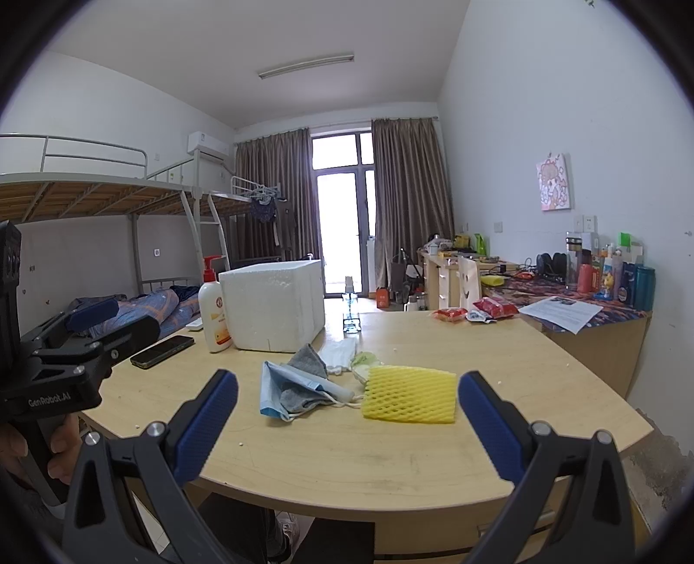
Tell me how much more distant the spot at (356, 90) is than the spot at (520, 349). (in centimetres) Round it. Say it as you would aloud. two hundred fifty centimetres
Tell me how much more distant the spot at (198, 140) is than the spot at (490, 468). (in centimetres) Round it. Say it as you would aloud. two hundred forty-six centimetres
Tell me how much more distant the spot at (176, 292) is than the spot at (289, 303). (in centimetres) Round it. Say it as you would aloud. one hundred thirty-six centimetres
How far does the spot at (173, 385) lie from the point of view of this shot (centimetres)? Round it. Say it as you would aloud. thirty-six centimetres
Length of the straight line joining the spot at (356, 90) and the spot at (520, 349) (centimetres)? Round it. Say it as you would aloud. three hundred ninety centimetres
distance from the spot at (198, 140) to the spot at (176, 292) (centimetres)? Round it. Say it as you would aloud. two hundred twenty-five centimetres
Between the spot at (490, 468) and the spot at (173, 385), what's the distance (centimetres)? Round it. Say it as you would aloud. forty-six centimetres
